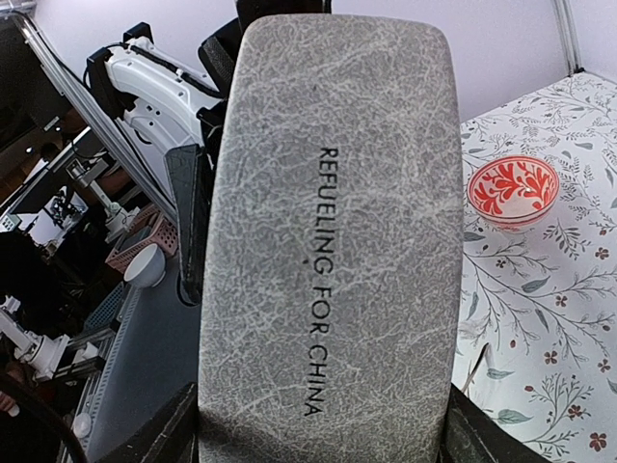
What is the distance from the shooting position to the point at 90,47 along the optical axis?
0.515m

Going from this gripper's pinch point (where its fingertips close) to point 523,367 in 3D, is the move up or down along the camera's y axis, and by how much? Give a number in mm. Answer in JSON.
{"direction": "down", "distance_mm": 74}

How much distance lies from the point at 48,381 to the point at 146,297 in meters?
0.433

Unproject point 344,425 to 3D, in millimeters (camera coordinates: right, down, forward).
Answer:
(9, 50, 74)

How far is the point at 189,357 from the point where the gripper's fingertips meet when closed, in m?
0.466

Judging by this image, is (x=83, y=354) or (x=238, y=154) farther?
(x=83, y=354)

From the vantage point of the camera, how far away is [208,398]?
0.076 m

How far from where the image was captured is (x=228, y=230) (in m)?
0.082

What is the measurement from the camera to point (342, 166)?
0.082m

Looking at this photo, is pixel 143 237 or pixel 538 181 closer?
pixel 538 181

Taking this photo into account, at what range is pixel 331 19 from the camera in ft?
0.283

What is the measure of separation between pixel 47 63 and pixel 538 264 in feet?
3.137

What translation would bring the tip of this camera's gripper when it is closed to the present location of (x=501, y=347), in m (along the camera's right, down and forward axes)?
(0.184, 0.061, 0.173)

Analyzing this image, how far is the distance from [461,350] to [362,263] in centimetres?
27.5

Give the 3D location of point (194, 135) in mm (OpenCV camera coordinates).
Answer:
(-115, -93, 304)

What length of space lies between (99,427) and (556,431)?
2.280ft

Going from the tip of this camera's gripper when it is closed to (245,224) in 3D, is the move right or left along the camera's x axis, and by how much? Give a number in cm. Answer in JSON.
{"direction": "left", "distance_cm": 1.8}

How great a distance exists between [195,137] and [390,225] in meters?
0.278

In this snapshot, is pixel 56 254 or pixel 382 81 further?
pixel 56 254

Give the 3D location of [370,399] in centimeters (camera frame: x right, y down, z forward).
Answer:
(1.5, 4.3, 7.4)

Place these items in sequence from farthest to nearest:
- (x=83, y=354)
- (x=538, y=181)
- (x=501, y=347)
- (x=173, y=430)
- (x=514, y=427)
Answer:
(x=83, y=354)
(x=538, y=181)
(x=501, y=347)
(x=514, y=427)
(x=173, y=430)

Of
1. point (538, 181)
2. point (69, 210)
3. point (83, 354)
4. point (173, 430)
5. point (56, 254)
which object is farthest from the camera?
point (69, 210)

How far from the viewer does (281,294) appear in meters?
0.079

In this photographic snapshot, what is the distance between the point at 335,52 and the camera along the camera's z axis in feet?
0.281

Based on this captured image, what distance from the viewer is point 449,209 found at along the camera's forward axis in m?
0.080

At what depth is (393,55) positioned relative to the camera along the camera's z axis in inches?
3.31

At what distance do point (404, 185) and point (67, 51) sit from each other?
79.5 cm
